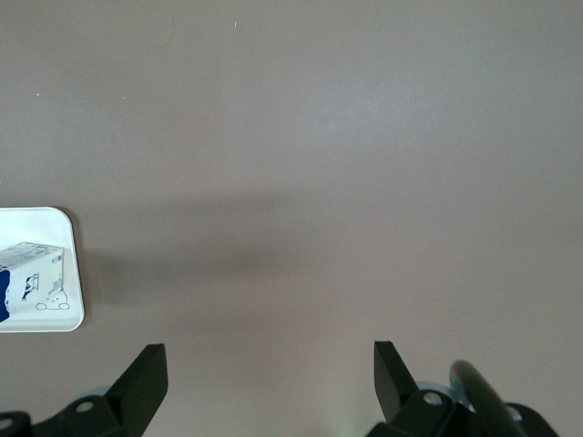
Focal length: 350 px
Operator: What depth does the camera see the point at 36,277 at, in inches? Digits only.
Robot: 21.1
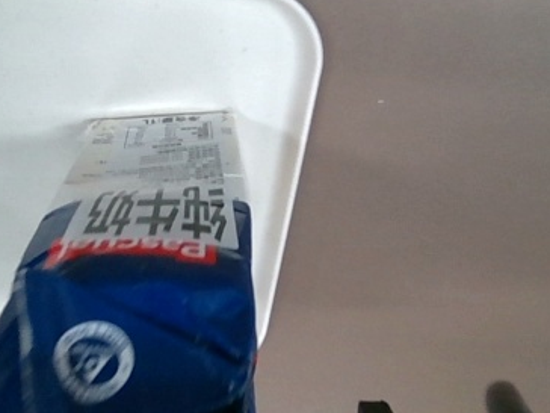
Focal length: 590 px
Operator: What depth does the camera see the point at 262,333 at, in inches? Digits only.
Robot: 13.8
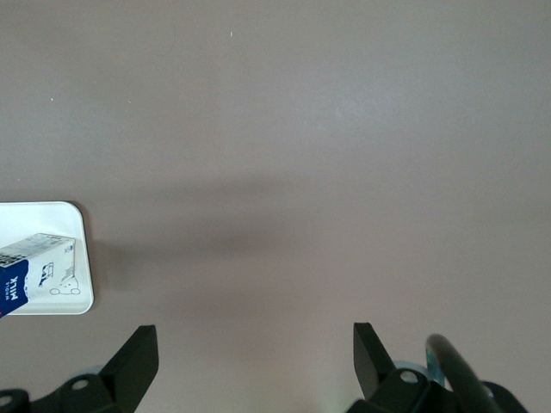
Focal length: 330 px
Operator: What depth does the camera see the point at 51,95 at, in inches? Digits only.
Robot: 22.2
